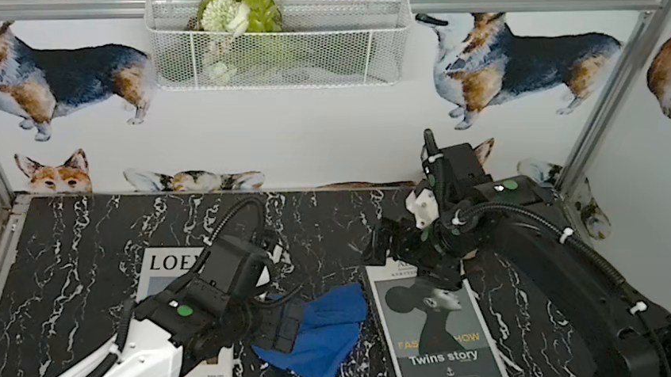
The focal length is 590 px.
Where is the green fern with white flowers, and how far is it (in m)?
(247, 5), 0.833 m
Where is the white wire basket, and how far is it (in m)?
(361, 34), 0.856 m
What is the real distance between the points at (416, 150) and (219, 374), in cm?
62.1
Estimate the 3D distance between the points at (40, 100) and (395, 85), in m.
0.64
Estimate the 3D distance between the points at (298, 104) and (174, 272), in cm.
39.4
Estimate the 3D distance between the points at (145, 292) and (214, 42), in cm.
43.7
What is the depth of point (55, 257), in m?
1.15
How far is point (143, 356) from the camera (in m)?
0.55
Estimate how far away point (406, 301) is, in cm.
102.5
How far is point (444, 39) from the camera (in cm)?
102.4
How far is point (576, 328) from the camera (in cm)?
56.0
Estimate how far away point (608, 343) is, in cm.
51.4
